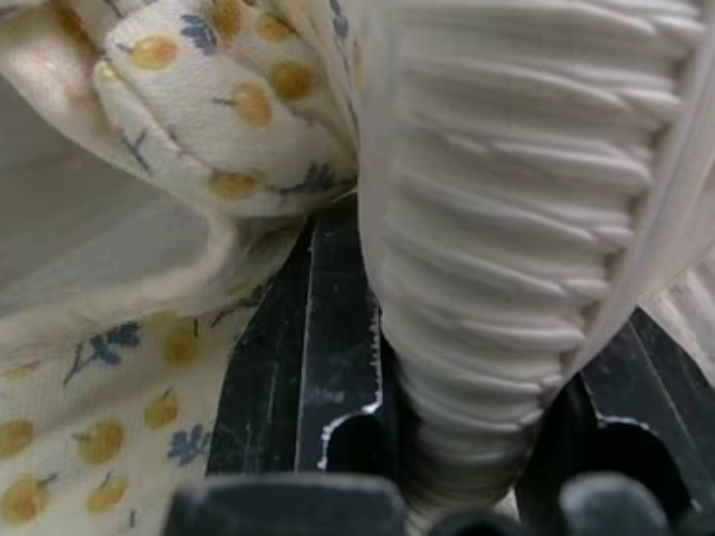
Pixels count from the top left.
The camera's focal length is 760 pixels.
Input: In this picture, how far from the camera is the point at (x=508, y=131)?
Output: roughly 2.3 inches
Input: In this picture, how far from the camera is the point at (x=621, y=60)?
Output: roughly 2.4 inches
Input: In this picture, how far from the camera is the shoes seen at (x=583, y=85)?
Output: roughly 2.4 inches
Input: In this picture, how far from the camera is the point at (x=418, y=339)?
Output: roughly 2.5 inches
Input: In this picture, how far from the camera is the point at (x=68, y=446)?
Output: roughly 4.1 inches
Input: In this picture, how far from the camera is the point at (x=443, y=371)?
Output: roughly 2.5 inches
